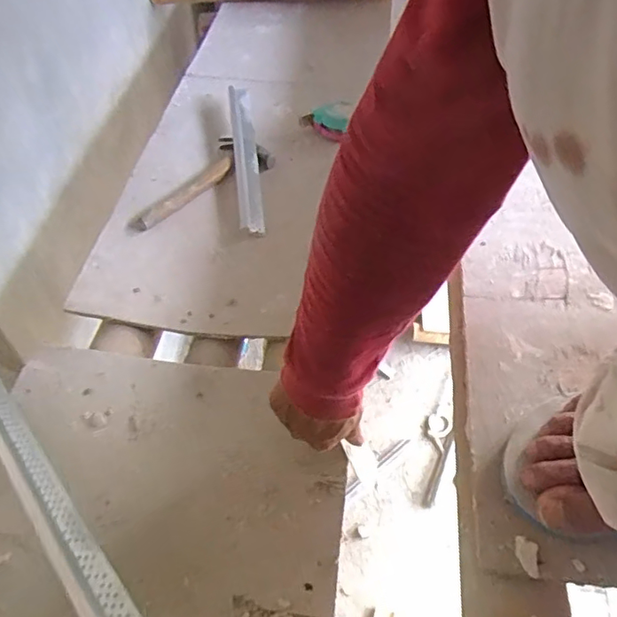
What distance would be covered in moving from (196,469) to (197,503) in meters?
0.04

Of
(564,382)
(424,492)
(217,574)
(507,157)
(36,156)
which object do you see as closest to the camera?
(507,157)

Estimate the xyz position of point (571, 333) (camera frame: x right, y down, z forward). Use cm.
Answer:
(23.2, 2.2, 48.2)

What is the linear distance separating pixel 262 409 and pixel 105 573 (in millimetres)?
252

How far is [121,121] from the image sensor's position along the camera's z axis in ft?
4.52

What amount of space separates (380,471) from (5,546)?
1.65 metres

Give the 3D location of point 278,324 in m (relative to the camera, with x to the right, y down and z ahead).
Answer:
(-0.040, 0.022, 0.742)

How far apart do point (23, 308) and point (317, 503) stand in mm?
672

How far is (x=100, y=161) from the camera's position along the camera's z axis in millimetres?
1376

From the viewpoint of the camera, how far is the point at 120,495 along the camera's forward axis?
592 millimetres

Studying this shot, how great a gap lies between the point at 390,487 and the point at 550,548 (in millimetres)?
1721

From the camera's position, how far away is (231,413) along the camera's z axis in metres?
0.66

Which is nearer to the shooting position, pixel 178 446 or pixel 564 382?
pixel 564 382

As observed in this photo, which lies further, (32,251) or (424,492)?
(424,492)

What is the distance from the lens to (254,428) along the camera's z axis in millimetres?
647

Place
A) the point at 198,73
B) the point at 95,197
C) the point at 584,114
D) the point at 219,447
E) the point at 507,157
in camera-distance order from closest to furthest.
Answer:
the point at 584,114
the point at 507,157
the point at 219,447
the point at 198,73
the point at 95,197

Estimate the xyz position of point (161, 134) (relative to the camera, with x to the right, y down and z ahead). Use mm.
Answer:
(-278, -330, 1035)

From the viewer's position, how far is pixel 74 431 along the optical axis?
0.64 m

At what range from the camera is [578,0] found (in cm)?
10.9

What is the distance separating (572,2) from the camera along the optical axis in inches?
4.33

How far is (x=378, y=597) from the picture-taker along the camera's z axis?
177.6cm

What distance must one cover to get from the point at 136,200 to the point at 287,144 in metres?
0.29

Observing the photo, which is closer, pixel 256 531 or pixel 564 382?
pixel 564 382
